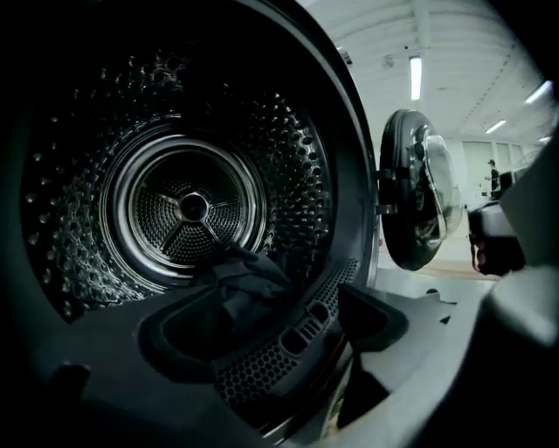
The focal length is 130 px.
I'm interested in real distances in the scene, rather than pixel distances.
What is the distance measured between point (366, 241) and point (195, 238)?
0.503 metres

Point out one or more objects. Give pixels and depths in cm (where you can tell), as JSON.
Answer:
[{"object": "perforated steel drum", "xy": [183, 205], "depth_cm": 38.6}, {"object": "perforated grille", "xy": [277, 351]}]

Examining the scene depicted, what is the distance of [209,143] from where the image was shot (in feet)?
1.337

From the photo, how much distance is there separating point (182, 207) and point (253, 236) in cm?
29.4

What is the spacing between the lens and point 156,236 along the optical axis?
32.8 centimetres

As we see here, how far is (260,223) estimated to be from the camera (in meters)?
0.574

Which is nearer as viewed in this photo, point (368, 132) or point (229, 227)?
point (368, 132)

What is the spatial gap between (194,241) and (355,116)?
0.550 m

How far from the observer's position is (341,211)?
269 mm

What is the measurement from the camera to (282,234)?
50.1 centimetres

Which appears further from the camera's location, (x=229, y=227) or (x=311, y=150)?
(x=229, y=227)

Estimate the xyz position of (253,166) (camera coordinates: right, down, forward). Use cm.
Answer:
(-10.9, -23.9, 52.5)

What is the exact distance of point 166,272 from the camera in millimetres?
334

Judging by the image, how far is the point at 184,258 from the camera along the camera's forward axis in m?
0.391

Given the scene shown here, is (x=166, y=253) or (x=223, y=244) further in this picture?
(x=223, y=244)

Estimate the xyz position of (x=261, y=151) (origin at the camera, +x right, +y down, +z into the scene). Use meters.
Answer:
(-0.068, -0.270, 0.460)

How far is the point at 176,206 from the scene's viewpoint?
0.371 metres

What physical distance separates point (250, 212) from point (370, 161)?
18.16 inches
